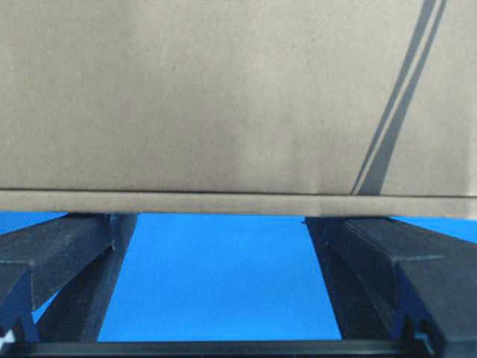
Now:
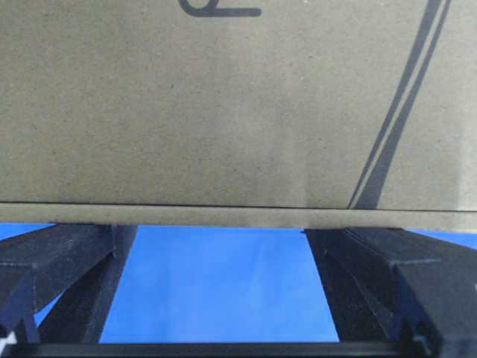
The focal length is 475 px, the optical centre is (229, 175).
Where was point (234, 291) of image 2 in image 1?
out of view
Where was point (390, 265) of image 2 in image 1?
on the gripper
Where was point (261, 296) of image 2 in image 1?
out of view
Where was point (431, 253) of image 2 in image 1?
on the gripper
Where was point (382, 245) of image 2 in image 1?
on the gripper
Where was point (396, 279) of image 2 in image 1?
on the gripper
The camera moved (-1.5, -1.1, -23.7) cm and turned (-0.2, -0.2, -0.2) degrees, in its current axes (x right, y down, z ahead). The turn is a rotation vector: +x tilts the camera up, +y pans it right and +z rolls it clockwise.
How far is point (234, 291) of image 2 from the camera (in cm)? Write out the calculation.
In image 1: out of view, so can't triangulate
Depth: about 36.1 cm
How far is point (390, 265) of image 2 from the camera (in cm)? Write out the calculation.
In image 1: it moves with the camera, so can't triangulate
Depth: about 8.8 cm
